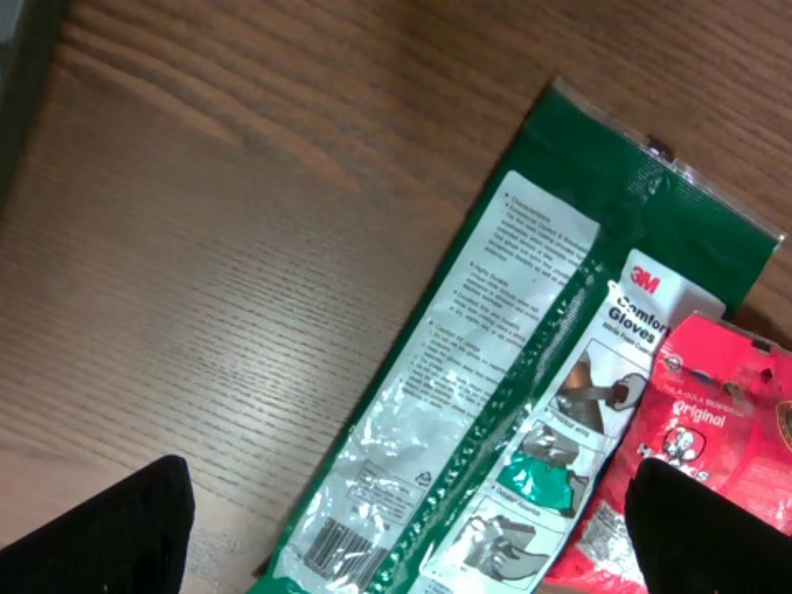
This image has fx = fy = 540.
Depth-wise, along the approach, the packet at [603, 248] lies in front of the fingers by 165 millimetres.
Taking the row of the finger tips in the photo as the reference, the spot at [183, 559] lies below it.
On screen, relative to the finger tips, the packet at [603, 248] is higher.
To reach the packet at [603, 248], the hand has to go right.
